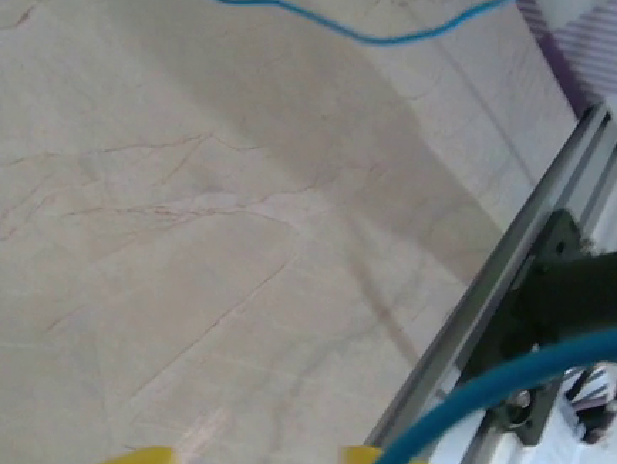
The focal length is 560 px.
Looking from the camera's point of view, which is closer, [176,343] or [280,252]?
[176,343]

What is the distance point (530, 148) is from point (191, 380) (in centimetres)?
36.8

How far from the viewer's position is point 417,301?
0.32m

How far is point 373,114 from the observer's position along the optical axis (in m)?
0.34

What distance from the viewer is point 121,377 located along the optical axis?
0.20 m

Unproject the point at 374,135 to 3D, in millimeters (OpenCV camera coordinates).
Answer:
(38, -56, 339)

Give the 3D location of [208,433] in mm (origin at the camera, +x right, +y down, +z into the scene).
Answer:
(-39, 79, 213)

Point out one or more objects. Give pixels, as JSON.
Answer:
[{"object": "blue strand", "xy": [489, 383]}]

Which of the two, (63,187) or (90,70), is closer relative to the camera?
(63,187)

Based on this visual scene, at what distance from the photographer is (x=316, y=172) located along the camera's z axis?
296mm

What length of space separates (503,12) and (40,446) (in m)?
0.50

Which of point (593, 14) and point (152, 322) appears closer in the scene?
point (152, 322)

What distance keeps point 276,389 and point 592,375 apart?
28.2 centimetres

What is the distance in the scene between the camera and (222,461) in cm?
21.3

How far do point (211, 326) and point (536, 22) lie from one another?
21.33 inches

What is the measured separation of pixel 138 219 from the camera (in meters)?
0.22

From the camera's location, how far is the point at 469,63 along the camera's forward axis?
445 millimetres

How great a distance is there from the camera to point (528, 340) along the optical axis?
37.2cm
